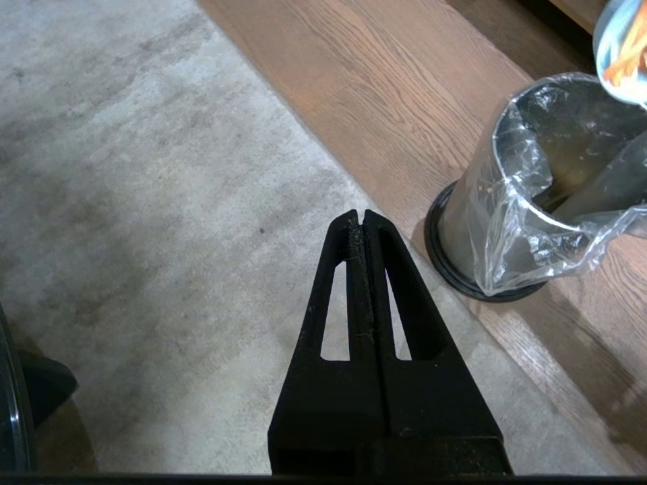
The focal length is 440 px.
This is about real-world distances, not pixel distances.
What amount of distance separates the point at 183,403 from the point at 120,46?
741mm

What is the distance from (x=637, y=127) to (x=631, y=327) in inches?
14.74

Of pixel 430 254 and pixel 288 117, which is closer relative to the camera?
pixel 430 254

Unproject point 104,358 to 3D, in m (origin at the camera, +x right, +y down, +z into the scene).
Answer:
(-0.358, 0.189, 0.707)

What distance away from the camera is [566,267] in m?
0.405

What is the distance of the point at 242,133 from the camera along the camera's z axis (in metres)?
0.847

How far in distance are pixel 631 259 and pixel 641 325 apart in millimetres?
113

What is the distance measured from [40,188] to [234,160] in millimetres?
365

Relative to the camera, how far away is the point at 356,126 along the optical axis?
0.855 m

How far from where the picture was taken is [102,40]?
3.053 feet

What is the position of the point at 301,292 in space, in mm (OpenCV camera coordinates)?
(-38, 85, 733)

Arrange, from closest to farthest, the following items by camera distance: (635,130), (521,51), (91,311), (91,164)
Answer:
1. (635,130)
2. (91,311)
3. (91,164)
4. (521,51)

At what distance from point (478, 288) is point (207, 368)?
0.457 metres

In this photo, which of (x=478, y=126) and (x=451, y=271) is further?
(x=478, y=126)

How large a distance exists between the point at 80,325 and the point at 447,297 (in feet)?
2.018

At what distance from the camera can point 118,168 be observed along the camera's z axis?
2.700ft

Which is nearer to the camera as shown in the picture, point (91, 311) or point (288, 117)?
point (91, 311)

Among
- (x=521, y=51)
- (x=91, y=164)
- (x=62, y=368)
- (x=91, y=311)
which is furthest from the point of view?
(x=521, y=51)

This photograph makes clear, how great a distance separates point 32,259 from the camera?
0.769 metres

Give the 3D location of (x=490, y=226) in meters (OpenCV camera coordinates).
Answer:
(0.178, -0.016, 0.468)

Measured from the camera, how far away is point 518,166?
476 millimetres

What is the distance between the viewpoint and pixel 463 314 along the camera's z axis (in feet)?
2.365

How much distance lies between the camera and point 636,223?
39.6 cm
